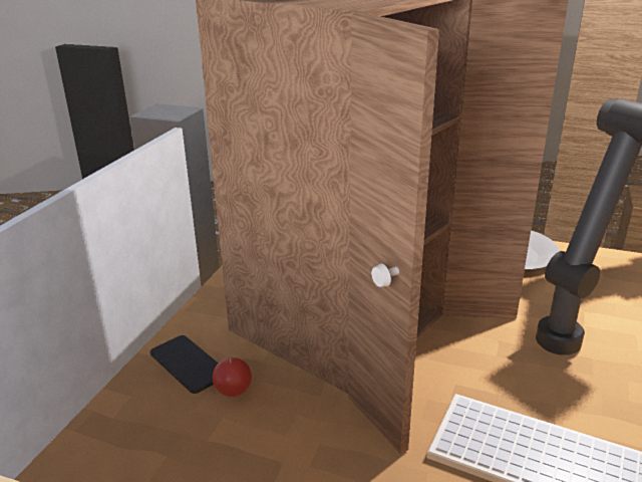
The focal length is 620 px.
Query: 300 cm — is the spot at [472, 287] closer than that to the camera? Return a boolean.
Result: True
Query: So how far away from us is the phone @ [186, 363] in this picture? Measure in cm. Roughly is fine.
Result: 103
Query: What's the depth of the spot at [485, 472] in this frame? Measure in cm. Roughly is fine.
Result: 82
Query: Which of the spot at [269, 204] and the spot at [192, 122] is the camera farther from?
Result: spot at [192, 122]
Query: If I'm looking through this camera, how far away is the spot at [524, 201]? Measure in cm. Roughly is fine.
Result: 103
